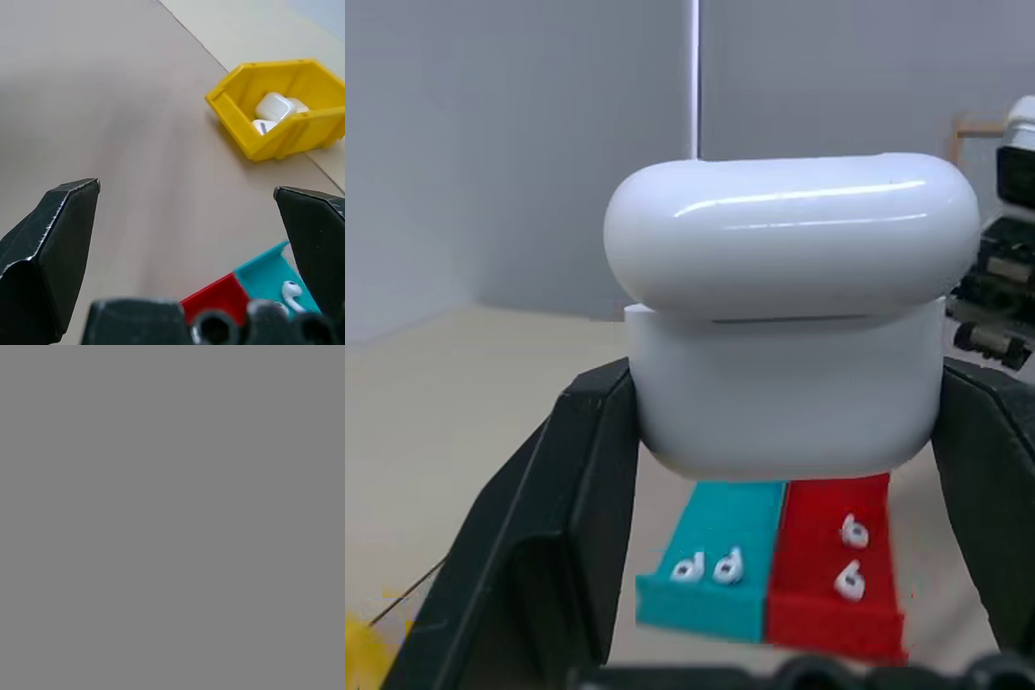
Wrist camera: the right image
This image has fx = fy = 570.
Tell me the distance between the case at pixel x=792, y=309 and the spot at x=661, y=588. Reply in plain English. The spot at x=661, y=588 lies at a distance from the case at pixel x=792, y=309 of about 25.4 cm.
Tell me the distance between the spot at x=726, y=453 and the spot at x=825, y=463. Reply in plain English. The spot at x=825, y=463 lies at a distance from the spot at x=726, y=453 of about 1.6 cm.
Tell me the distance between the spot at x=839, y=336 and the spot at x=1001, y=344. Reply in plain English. The spot at x=1001, y=344 lies at a distance from the spot at x=839, y=336 of about 21.0 cm.
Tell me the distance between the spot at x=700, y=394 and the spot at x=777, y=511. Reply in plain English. The spot at x=777, y=511 lies at a distance from the spot at x=700, y=394 of about 30.7 cm.
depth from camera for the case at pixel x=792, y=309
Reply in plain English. The z-distance from the camera to the case at pixel x=792, y=309 is 7.7 cm.
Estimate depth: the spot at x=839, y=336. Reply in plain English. Measured from the camera, the spot at x=839, y=336 is 8.2 cm away.
